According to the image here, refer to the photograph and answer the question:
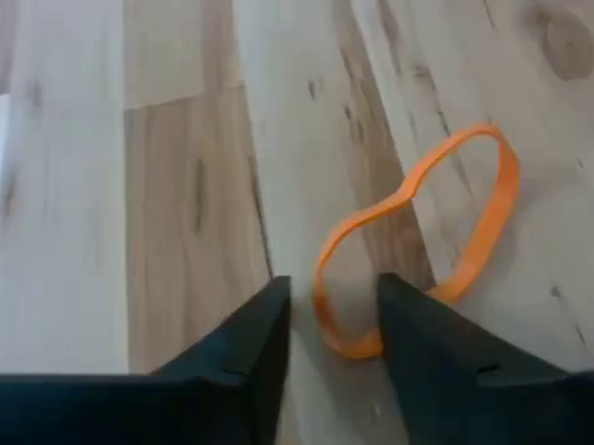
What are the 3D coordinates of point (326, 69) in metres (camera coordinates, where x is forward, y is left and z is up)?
(0.128, -0.009, 0.049)

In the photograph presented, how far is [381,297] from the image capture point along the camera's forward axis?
0.325ft

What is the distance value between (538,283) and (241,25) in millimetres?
121

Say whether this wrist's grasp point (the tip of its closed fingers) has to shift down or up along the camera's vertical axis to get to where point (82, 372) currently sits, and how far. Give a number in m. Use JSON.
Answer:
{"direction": "down", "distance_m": 0.020}

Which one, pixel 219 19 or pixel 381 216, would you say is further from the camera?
pixel 219 19

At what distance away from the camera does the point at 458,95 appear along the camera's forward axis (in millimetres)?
120

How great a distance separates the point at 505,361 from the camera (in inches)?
2.39

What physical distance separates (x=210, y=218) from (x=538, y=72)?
108 millimetres

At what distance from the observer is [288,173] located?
118 millimetres

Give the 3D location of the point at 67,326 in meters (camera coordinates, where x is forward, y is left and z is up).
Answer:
(0.110, 0.063, -0.029)

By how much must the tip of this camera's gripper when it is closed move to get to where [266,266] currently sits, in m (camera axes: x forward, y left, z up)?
(0.000, 0.020, 0.008)

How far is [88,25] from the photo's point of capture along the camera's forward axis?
0.144 metres

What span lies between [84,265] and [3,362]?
33 mm

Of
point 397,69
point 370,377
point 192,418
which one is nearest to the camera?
point 192,418

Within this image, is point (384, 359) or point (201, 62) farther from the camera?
point (201, 62)

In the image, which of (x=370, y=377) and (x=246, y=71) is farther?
(x=246, y=71)

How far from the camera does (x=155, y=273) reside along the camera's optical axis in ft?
0.368

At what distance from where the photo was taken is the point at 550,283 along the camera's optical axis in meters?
0.099

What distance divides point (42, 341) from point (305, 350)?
7.2cm

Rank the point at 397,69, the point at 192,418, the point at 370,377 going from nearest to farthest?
the point at 192,418, the point at 370,377, the point at 397,69

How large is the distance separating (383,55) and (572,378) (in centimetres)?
11.2

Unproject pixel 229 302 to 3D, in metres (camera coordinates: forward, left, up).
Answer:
(0.108, 0.018, -0.021)

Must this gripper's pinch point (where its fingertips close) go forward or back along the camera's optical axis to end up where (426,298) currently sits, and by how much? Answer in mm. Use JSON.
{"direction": "back", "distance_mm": 21}

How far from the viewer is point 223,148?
0.123 metres

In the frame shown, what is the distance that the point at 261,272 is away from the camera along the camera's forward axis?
10.9 cm

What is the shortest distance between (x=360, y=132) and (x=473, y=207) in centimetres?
3.8

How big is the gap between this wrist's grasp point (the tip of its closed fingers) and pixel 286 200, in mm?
30
